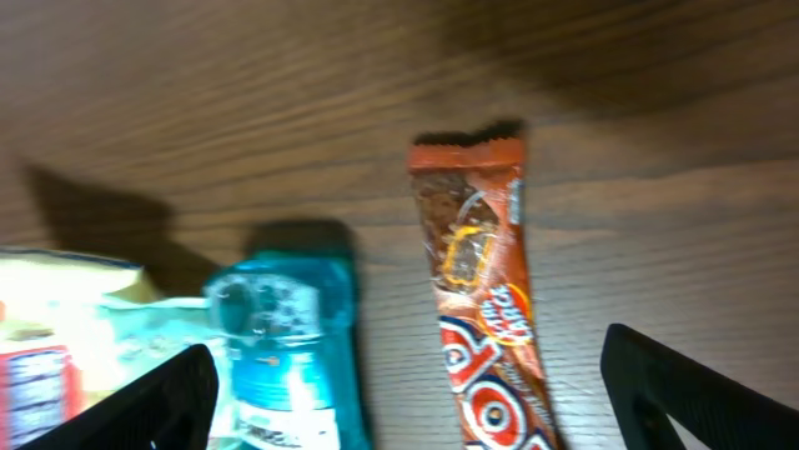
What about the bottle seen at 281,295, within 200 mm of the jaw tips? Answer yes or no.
yes
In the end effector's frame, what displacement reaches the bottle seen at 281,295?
54 mm left; 38 mm down; 86 mm forward
